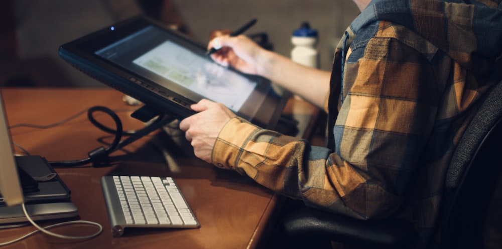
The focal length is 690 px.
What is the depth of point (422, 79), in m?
1.27
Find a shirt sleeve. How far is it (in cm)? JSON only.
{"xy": [357, 132], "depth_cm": 129.2}
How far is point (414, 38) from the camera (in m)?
1.27
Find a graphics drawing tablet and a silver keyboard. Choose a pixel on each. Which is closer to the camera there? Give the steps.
Graphics drawing tablet: pixel (169, 72), depth ≈ 157.4 cm
Silver keyboard: pixel (145, 204), depth ≈ 129.3 cm
Depths: 129.3 < 157.4
Closer to the camera: silver keyboard
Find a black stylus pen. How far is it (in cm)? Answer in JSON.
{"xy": [235, 33], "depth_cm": 189.6}
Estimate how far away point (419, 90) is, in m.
1.27
